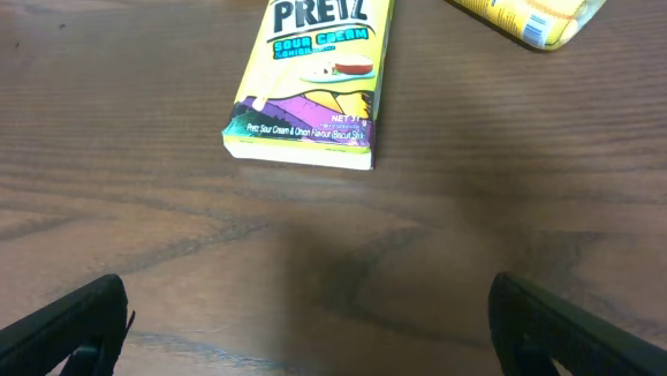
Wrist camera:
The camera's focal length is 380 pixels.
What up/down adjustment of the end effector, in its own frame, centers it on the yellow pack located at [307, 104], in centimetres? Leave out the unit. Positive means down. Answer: -2.1
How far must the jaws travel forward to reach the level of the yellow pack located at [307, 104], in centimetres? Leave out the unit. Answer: 11.3
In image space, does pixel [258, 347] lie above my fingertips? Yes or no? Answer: No
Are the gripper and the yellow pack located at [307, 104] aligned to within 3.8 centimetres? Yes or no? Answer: Yes
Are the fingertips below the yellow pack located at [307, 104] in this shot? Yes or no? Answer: Yes
